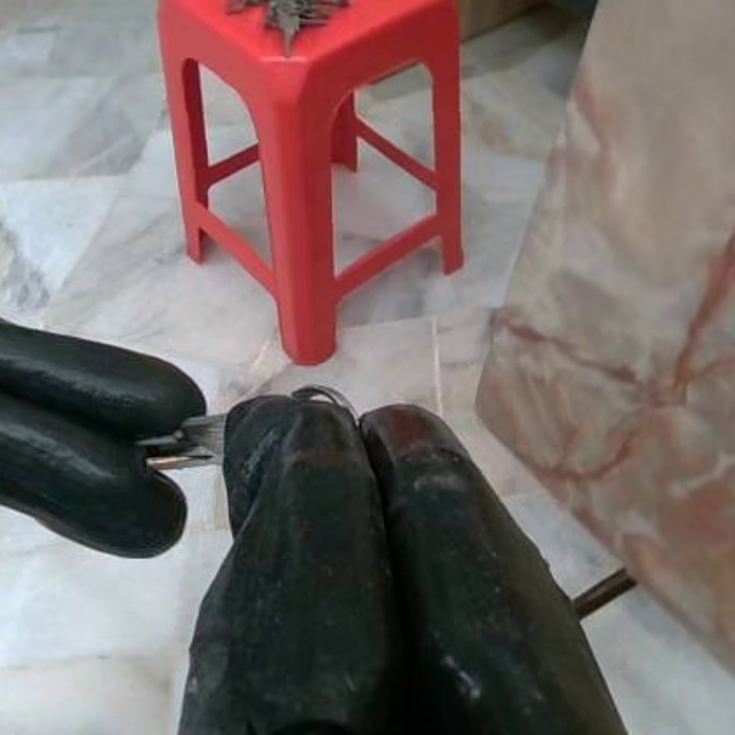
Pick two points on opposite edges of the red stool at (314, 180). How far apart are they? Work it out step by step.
Real size ~ 40.1 cm
Endpoints: (179, 183), (460, 177)
Size in the image = sqrt((460 - 179)**2 + (183 - 177)**2) = 281 px
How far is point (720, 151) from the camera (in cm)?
35.6
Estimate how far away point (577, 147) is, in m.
0.433
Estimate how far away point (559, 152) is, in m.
0.447
